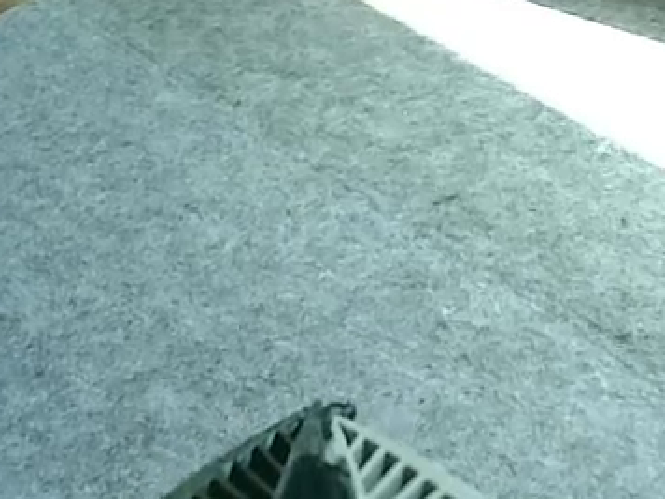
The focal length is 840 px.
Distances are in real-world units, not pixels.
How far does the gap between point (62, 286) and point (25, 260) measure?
2.3cm

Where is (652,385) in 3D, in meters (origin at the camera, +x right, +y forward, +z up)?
(0.101, 0.259, -0.043)

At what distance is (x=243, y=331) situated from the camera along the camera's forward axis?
0.291 metres

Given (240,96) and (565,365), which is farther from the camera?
(240,96)

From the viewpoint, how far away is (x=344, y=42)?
40.3cm

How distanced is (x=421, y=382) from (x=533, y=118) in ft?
0.461

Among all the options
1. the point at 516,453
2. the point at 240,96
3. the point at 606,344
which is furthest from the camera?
the point at 240,96

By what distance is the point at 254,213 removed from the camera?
33.0 cm

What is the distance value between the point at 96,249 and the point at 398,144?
12.7 cm

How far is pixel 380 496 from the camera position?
4.26 inches

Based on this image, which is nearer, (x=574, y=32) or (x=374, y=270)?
(x=374, y=270)

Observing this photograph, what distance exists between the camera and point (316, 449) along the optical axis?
12.3 centimetres

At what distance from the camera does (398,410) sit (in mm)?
262

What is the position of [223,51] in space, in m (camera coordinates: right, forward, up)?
(-0.051, 0.407, 0.093)

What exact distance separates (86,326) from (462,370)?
13.2 cm

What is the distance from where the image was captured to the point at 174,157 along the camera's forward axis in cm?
35.7

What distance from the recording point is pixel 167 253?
0.320 metres

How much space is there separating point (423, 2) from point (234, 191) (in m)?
0.152

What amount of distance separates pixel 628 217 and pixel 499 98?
0.085 m

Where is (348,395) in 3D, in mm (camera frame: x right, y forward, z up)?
(5, 268, -47)

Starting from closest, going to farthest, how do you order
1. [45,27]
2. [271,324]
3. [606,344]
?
[606,344], [271,324], [45,27]

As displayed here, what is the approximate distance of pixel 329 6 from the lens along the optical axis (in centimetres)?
42.5

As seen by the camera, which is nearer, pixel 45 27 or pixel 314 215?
pixel 314 215
